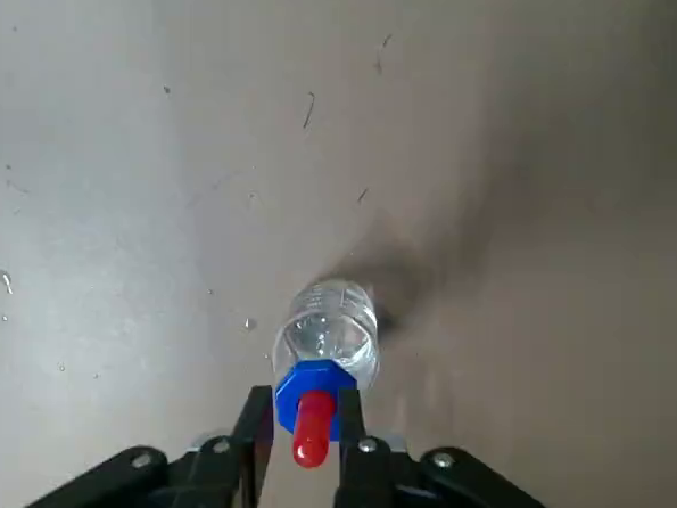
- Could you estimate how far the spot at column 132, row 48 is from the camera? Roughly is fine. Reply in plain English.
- The distance from the camera to the spot at column 132, row 48 is 10 inches.
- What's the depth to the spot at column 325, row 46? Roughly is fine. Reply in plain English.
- The spot at column 325, row 46 lies at roughly 10 inches from the camera.
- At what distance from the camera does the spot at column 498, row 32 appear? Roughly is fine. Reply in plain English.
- The spot at column 498, row 32 is at a depth of 10 inches.
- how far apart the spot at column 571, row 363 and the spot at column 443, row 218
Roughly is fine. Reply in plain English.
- Straight-line distance, the spot at column 571, row 363 to the spot at column 443, row 218: 5 inches.
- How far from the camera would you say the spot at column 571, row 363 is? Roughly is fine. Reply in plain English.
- The camera is separated from the spot at column 571, row 363 by 11 inches.
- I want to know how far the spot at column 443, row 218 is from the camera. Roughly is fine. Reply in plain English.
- Looking through the camera, the spot at column 443, row 218 is about 11 inches away.
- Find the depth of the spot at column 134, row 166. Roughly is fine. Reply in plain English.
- The camera is separated from the spot at column 134, row 166 by 11 inches.
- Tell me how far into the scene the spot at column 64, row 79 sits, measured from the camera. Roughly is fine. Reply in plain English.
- The range from the camera to the spot at column 64, row 79 is 10 inches.
